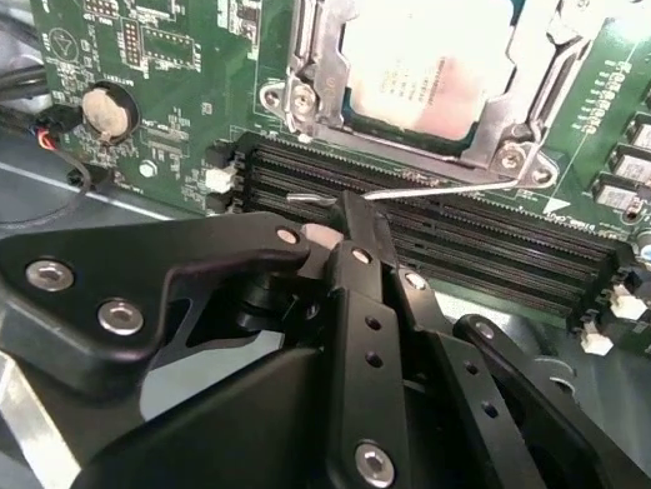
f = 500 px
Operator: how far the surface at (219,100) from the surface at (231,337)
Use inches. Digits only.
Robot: 4.2
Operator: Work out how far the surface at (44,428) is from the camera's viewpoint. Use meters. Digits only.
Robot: 0.063
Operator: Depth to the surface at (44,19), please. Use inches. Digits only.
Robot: 7.2
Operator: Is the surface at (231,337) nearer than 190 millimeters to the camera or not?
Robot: yes
